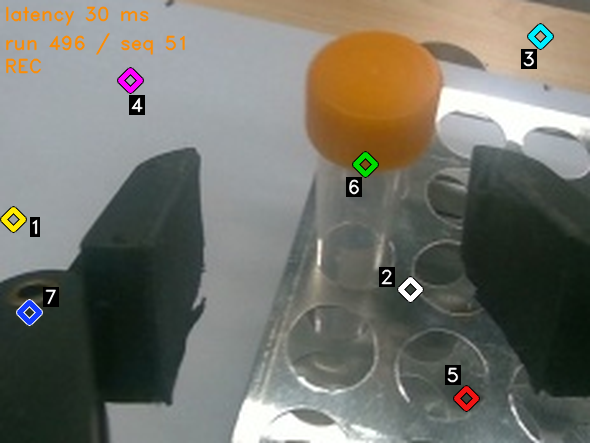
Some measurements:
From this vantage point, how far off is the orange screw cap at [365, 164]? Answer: It's 0.083 m away.
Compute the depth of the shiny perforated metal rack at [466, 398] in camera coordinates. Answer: 0.113 m.
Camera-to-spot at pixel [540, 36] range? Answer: Depth: 0.325 m.
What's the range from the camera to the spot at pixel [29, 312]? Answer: That's 0.067 m.
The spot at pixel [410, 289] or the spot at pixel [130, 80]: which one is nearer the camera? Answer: The spot at pixel [410, 289] sits closer.
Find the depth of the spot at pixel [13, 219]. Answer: 0.216 m.
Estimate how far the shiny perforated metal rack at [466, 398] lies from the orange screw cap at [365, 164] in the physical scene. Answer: The distance is about 0.059 m.
